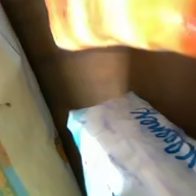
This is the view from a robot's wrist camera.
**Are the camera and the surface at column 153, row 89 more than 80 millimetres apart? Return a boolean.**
True

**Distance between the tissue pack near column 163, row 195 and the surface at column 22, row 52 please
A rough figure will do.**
97 millimetres.

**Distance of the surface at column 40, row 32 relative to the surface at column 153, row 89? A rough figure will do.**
60 millimetres.

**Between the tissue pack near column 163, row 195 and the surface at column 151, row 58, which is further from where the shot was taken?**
The surface at column 151, row 58.

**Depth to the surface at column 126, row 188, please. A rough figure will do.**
80 millimetres.

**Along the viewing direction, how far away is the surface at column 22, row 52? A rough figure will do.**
149 millimetres.

